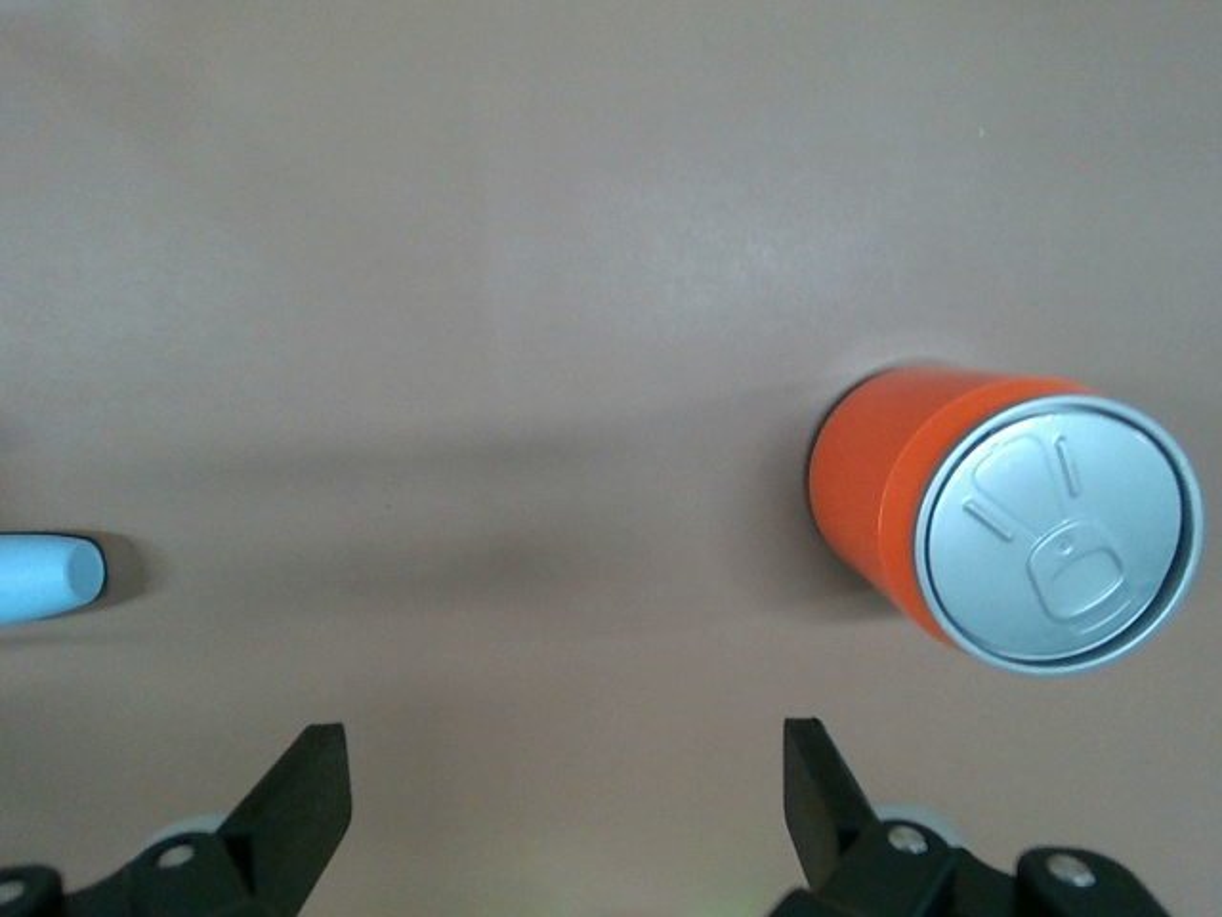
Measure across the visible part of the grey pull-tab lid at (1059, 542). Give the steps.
Physical size ≈ 16.3 cm
Opposite edges: (1059, 396), (1059, 671)
Apparent size = 671 - 396 = 275 px
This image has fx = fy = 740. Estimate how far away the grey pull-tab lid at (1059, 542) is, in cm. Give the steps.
Depth = focal length · physical size / apparent size = 740 · 16.3 / 275 = 43.9 cm
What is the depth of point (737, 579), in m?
0.638
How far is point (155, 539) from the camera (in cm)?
63.0
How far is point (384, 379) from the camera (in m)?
0.607
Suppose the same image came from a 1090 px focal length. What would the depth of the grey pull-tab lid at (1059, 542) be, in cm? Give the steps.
Depth = focal length · physical size / apparent size = 1090 · 16.3 / 275 = 64.6 cm
